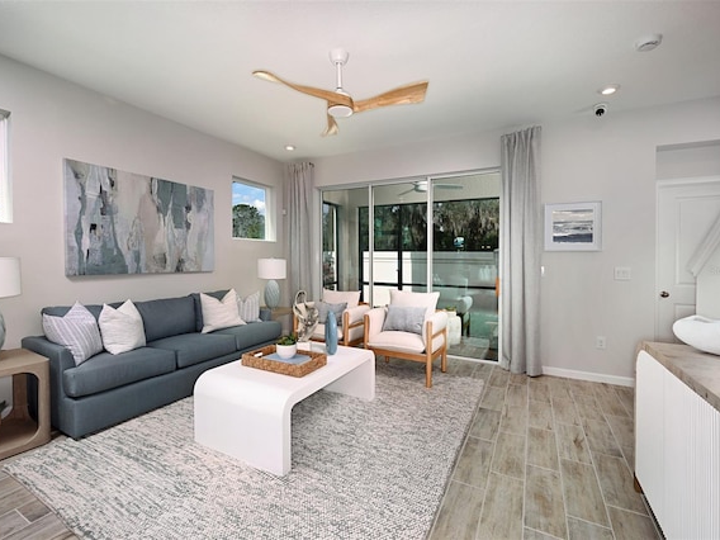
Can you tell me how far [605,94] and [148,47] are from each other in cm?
379

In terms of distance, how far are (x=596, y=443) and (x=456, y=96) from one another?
3.03 meters

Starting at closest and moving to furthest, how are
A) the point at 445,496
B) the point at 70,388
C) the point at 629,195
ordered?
the point at 445,496 → the point at 70,388 → the point at 629,195

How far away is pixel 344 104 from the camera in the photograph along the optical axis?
2418mm

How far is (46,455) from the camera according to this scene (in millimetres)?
2225

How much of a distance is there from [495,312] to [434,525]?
3.10 meters

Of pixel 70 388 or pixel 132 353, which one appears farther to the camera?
pixel 132 353

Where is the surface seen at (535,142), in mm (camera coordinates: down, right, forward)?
(-1374, 1886, 3981)

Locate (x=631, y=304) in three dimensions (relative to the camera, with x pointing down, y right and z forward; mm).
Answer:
(352, 2737, 3757)

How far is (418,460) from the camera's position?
2263 millimetres

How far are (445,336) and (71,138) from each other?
4.03 m

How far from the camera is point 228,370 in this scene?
2.56 m

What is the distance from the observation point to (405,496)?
1916mm

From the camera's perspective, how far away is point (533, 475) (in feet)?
7.06

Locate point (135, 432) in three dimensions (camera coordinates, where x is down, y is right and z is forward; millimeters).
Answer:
(1159, -1605, 2532)

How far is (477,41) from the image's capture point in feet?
8.32

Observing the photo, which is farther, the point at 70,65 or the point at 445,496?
the point at 70,65

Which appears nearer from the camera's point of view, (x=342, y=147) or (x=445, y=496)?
(x=445, y=496)

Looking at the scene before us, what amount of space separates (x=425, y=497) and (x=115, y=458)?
6.19ft

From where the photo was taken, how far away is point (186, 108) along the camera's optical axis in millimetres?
3600

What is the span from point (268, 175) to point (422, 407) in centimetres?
392

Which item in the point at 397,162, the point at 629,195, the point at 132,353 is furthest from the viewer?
the point at 397,162

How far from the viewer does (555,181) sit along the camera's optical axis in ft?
13.2
